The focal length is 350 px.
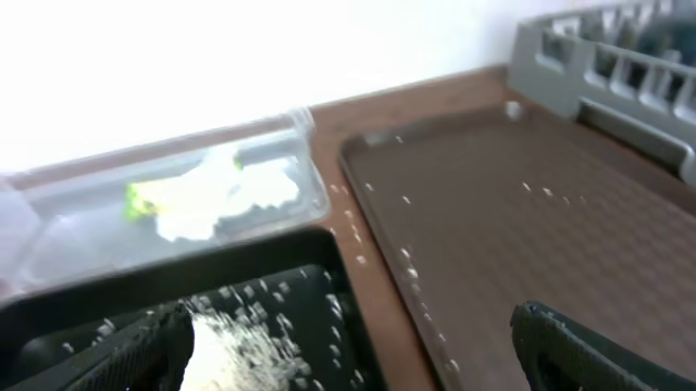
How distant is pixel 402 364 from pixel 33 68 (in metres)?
0.58

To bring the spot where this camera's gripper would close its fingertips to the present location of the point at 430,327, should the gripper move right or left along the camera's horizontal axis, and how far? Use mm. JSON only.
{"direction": "right", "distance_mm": 58}

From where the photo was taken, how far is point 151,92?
52.5cm

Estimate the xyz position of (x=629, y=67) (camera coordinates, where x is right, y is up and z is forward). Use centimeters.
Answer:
(31.8, 14.7, 39.9)

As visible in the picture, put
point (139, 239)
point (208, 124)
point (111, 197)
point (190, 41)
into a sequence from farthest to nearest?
point (208, 124) → point (190, 41) → point (111, 197) → point (139, 239)

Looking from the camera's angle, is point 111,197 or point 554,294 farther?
point 111,197

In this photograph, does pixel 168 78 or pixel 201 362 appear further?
pixel 168 78

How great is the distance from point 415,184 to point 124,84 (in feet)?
1.45

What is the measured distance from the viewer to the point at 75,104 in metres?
0.50

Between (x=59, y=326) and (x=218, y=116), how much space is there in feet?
1.23

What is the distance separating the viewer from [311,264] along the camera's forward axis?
31.4 cm

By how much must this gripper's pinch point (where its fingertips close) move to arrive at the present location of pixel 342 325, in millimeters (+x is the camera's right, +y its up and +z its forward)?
(-6, -64, 170)

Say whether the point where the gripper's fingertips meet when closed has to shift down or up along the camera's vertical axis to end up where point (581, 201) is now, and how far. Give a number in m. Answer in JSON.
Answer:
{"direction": "up", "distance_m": 0.028}

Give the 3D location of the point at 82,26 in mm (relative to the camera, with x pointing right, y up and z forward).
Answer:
(-353, 223, 458)

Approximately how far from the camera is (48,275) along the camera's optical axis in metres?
0.33

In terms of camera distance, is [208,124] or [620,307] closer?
[620,307]

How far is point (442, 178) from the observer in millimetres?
402

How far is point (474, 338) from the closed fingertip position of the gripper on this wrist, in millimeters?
186

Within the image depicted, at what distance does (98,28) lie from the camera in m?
0.47

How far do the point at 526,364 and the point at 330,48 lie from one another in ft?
1.86

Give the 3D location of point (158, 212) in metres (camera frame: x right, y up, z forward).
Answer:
(-0.197, -0.017, 0.360)

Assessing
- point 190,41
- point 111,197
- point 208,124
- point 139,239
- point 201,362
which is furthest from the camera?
point 208,124

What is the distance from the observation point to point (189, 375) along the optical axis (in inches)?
9.56

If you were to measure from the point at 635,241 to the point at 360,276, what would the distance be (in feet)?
0.79

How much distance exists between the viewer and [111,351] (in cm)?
6.7

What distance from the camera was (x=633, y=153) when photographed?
40.9 cm

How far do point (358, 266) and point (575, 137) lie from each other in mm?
339
